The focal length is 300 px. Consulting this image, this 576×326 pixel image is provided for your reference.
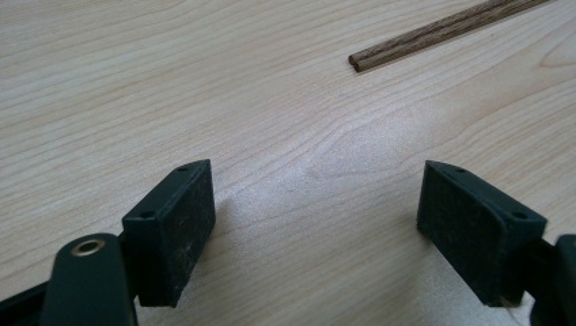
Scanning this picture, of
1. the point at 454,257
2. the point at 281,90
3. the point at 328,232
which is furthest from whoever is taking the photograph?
the point at 281,90

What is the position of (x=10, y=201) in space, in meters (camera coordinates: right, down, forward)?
(-0.104, 0.014, 0.109)

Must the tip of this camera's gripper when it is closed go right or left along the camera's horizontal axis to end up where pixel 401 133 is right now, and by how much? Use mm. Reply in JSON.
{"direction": "right", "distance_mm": 38}

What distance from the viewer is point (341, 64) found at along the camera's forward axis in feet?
0.472

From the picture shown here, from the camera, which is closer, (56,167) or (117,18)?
(56,167)

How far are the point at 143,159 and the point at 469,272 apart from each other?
0.381ft

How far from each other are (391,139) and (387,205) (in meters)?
0.030

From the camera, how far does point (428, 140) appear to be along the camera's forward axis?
0.405ft

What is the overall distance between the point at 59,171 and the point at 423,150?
14.6 cm

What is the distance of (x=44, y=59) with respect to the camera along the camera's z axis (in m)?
0.145

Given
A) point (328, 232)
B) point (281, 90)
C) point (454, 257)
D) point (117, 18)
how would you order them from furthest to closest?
point (117, 18) > point (281, 90) > point (328, 232) > point (454, 257)

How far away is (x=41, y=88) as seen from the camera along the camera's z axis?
13.5 cm

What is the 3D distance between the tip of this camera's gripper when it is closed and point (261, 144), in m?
0.027

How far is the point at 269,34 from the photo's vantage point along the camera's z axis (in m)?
0.154

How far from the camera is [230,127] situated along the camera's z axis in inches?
4.96

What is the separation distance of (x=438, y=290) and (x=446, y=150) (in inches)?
2.19

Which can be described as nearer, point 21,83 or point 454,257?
point 454,257

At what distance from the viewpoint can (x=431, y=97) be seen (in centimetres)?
13.5

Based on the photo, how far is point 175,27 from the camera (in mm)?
157

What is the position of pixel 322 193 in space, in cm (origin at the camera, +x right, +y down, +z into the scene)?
(1.3, 1.1, 11.2)

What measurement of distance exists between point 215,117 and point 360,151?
0.064 metres

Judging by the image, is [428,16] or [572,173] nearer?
[572,173]

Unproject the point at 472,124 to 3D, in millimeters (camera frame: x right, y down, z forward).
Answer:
(80, -17, 127)

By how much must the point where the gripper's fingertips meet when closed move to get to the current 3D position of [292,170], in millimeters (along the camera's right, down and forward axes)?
(-8, -5, 3)

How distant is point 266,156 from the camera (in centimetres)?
11.9

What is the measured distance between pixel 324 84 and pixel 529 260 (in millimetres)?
101

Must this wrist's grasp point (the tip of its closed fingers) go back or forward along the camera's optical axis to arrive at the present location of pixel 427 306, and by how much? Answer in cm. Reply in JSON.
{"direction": "back", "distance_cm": 2.0}
